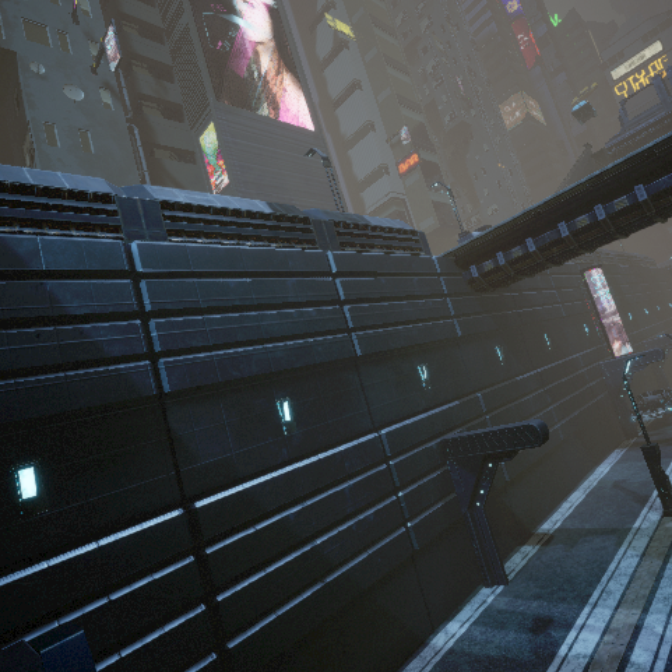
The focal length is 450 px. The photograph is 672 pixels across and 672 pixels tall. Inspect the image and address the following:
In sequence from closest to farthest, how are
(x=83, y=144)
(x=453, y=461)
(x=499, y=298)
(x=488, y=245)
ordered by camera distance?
1. (x=453, y=461)
2. (x=488, y=245)
3. (x=499, y=298)
4. (x=83, y=144)

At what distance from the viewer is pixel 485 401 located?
17761 millimetres

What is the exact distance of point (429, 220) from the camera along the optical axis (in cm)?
5366

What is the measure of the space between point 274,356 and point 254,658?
6613 mm

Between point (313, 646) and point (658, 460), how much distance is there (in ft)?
44.0

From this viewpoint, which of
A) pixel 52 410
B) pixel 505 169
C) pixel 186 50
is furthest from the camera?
pixel 505 169

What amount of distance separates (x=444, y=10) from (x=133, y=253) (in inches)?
3165

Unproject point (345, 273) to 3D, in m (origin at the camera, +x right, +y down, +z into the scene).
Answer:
(0.38, -2.09, 14.80)

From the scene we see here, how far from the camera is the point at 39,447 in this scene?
8489mm

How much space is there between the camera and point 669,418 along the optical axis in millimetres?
28222

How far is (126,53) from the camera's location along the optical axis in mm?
29424

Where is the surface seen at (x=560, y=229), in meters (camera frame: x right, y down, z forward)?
(8.47, -3.99, 16.11)

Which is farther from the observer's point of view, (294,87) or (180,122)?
(294,87)

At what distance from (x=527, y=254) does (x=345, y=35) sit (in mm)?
54544

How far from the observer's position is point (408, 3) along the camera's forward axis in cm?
7218

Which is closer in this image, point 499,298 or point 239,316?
point 239,316

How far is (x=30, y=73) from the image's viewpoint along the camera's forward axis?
920 inches

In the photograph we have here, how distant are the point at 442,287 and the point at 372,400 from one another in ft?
22.5

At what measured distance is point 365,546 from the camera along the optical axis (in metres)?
12.0

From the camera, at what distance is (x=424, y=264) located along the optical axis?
17.9 m

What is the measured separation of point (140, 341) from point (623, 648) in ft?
41.6

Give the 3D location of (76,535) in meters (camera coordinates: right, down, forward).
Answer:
(-4.60, 3.57, 8.43)

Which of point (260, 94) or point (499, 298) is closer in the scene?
point (499, 298)
